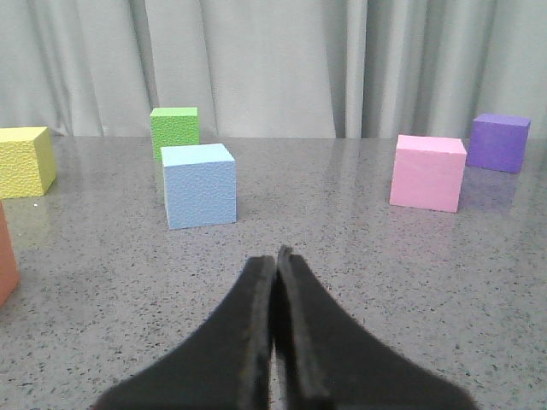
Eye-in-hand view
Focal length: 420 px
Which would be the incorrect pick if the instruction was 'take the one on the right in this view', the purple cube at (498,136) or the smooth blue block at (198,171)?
The smooth blue block
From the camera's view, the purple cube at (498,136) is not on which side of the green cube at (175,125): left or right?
Left
